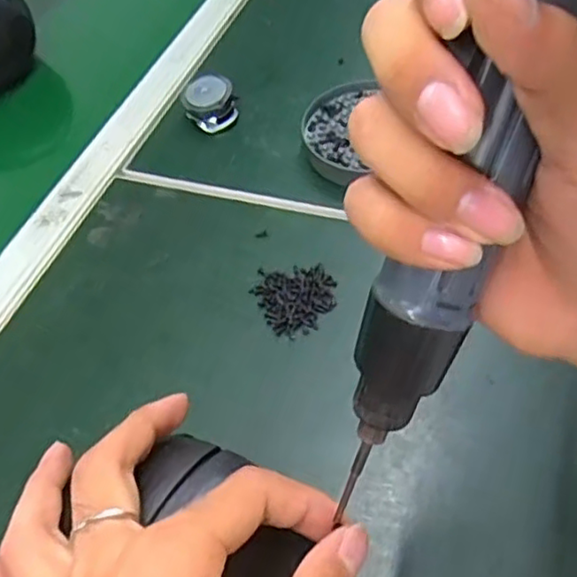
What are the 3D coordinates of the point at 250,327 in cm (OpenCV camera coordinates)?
(-2.4, 2.6, 44.4)

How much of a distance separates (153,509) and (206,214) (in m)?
0.30

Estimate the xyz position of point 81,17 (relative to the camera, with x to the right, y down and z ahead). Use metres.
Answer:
(-0.443, -0.591, 1.415)

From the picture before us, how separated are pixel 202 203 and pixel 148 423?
287 mm

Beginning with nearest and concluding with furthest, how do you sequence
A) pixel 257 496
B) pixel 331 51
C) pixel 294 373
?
pixel 257 496 < pixel 294 373 < pixel 331 51

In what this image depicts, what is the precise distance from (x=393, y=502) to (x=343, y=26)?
0.51 meters

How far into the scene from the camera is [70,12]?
140.9cm

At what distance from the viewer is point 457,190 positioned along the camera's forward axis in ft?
0.52

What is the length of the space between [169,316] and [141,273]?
4.8cm

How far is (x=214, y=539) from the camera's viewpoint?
0.20 m

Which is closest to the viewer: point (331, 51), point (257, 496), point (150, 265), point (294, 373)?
point (257, 496)

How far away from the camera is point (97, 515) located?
0.724 ft

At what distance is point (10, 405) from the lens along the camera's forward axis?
435mm

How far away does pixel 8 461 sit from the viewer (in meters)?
0.41

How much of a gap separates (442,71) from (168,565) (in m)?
0.15

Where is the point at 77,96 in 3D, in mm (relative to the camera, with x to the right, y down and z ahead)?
(-497, -463, 1572)

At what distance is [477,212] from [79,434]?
0.33 meters

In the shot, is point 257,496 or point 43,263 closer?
point 257,496

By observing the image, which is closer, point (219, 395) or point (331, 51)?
point (219, 395)

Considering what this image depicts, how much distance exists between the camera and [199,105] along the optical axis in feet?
1.82

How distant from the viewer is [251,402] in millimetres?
424

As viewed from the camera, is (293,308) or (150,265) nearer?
(293,308)

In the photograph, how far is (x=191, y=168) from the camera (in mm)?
543
